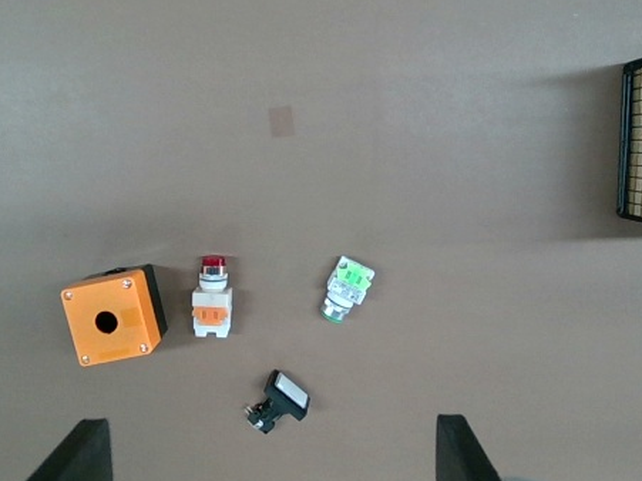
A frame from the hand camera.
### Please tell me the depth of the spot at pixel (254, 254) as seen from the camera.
57.5cm

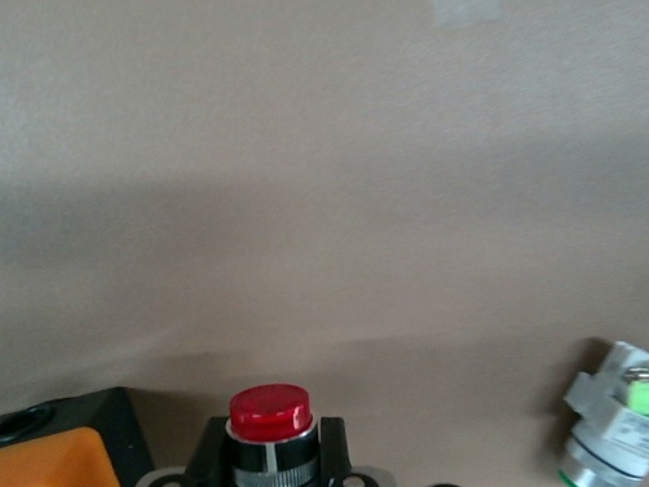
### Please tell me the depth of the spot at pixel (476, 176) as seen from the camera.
19.2cm

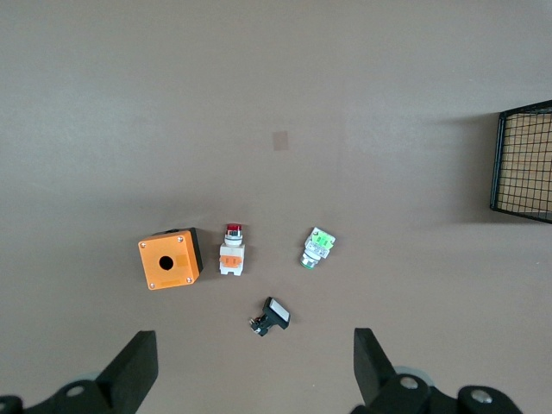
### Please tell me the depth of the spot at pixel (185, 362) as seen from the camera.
59.3cm

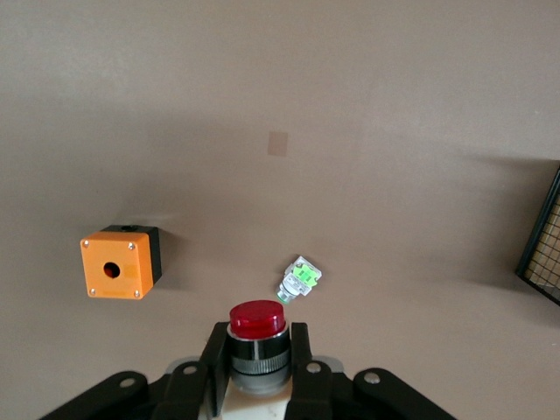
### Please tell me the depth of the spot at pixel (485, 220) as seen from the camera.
43.7cm

